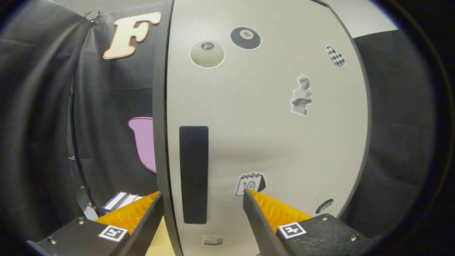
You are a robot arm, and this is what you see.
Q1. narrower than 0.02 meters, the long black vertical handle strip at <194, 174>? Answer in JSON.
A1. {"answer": false}

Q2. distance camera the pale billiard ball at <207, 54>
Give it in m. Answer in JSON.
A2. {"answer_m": 0.183}

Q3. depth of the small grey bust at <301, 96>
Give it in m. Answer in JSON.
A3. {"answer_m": 0.187}

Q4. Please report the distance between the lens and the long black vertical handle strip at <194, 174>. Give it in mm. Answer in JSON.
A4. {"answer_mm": 199}

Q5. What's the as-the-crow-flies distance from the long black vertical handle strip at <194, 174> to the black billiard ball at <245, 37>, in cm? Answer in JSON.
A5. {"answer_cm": 22.6}

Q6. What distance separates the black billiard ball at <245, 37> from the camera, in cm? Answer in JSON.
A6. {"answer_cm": 17.8}

